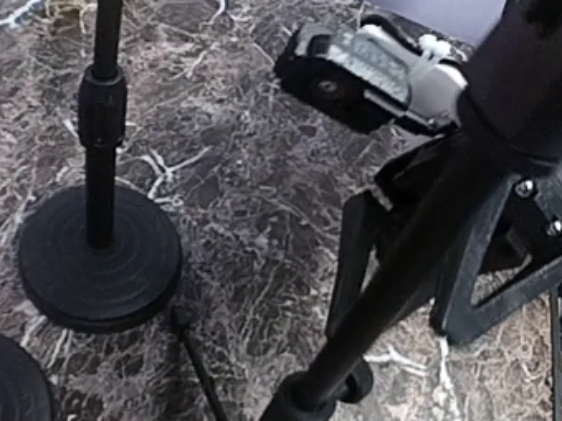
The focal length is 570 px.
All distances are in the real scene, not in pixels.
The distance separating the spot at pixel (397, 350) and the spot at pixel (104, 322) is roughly 19.5 cm.
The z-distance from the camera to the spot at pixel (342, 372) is 15.0 cm.
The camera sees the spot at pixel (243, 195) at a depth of 42.8 cm.
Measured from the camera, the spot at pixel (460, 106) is 8.5 cm away.
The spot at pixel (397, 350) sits 37.5 cm from the camera.
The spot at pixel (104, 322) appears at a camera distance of 32.3 cm.
